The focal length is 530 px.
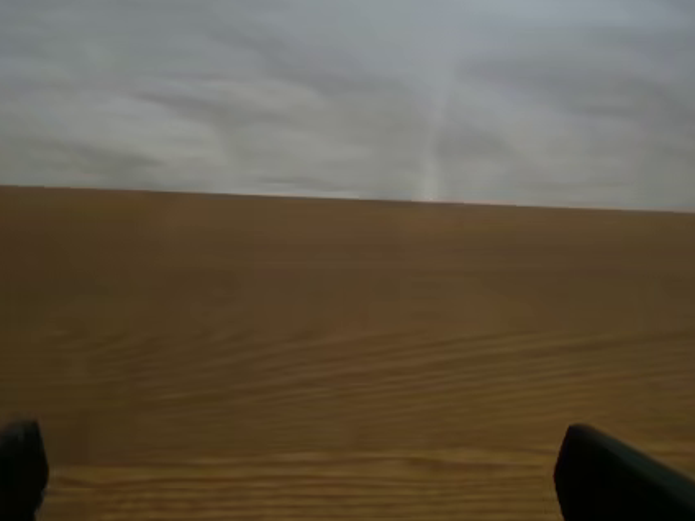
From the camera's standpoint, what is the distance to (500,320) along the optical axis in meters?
0.470

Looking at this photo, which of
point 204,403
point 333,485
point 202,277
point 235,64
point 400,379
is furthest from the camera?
point 235,64

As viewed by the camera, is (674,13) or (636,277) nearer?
(636,277)

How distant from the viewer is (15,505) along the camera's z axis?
8.5 centimetres

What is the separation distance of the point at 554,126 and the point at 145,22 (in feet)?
1.611

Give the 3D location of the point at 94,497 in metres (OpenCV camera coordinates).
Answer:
(-0.133, 0.125, 0.266)

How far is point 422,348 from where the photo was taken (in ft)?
1.378

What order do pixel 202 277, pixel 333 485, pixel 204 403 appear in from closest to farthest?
pixel 333 485
pixel 204 403
pixel 202 277

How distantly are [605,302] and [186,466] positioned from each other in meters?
0.415

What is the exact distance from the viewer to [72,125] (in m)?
0.559

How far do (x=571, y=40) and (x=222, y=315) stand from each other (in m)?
0.504

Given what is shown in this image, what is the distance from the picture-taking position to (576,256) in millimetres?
603

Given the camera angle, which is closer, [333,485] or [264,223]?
[333,485]

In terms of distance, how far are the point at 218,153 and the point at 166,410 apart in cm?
36.2

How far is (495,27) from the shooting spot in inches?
23.73

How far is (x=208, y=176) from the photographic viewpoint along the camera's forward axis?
2.035 ft

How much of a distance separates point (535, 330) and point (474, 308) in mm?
52

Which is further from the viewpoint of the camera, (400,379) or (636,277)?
(636,277)

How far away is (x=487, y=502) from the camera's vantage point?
306 millimetres

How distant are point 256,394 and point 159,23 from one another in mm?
402

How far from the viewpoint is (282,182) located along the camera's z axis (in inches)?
25.28

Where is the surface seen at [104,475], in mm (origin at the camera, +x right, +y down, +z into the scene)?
(-133, 118, 277)

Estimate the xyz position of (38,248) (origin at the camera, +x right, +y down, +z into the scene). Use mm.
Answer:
(-284, -11, 462)
